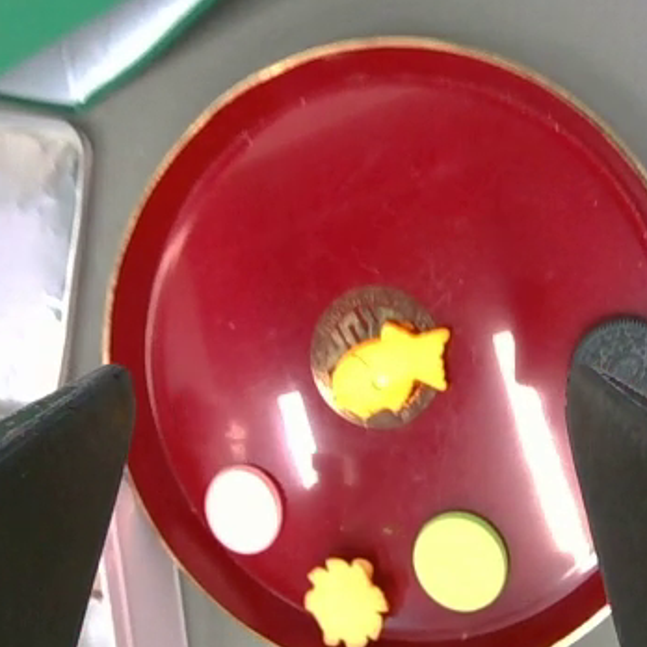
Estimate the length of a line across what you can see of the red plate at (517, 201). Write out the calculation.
Real size: about 29.8 cm
Edge pixels: (261, 634), (538, 79)
Apparent size = sqrt((538 - 261)^2 + (634 - 79)^2) = 620 px
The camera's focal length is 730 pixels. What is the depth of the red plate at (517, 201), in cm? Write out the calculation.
Depth = focal length * real size / apparent size = 730 * 29.8 / 620 = 35.1 cm
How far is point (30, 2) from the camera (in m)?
0.359
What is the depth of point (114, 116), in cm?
43.0
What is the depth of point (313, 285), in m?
0.377
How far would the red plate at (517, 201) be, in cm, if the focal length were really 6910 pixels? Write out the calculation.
Depth = focal length * real size / apparent size = 6910 * 29.8 / 620 = 332.1 cm
